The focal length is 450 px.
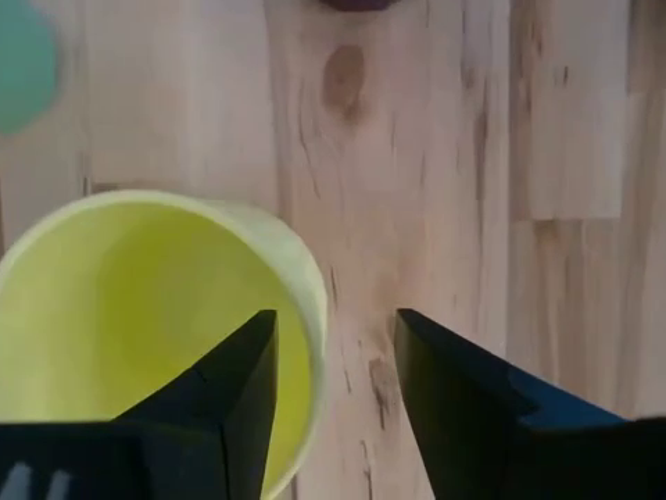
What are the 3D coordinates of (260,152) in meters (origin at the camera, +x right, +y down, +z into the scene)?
(-0.032, -0.043, 0.196)

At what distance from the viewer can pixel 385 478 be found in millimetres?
197

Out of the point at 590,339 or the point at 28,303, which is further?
the point at 590,339

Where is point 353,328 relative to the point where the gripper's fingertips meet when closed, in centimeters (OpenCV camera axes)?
(0.6, 1.5, 8.8)

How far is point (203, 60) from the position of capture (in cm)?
19.3

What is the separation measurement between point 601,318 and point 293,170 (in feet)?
0.47

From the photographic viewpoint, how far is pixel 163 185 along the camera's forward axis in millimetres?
196

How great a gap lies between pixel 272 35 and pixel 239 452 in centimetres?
17.7

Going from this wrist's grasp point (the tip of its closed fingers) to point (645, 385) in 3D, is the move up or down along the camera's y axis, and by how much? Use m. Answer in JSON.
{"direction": "down", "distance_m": 0.037}

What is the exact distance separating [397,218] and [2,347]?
0.15 metres

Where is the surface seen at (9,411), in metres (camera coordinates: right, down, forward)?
(-0.083, 0.041, 0.108)

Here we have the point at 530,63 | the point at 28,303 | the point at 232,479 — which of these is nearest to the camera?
the point at 232,479

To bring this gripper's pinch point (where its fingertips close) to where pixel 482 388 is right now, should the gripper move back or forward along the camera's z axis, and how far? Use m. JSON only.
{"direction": "back", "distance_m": 0.040}

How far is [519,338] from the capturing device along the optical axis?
0.20m

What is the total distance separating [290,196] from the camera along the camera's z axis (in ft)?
0.65

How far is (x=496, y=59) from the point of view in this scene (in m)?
0.19

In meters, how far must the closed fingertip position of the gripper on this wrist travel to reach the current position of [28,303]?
0.08

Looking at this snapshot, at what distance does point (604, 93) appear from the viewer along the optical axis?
196 millimetres

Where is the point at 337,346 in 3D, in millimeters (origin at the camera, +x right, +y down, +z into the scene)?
(2, 42, 197)

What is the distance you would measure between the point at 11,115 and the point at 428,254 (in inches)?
7.22

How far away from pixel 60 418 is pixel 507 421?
121mm

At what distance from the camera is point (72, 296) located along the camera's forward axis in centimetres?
13.2

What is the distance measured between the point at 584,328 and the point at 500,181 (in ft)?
0.23

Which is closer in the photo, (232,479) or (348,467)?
(232,479)

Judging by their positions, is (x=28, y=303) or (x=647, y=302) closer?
(x=28, y=303)

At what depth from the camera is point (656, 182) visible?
196 mm

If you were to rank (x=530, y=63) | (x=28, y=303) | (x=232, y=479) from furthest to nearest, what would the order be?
(x=530, y=63)
(x=28, y=303)
(x=232, y=479)
